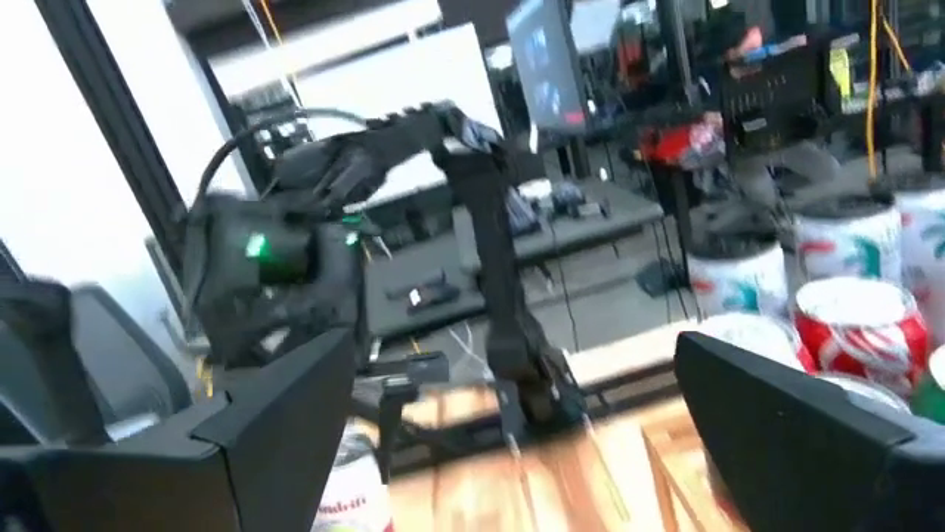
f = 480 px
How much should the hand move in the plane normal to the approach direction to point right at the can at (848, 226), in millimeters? 222 mm to the right, 27 mm down
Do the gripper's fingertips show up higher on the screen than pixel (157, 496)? yes
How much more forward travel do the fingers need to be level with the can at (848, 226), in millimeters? about 195 mm
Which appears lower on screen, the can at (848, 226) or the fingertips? the fingertips
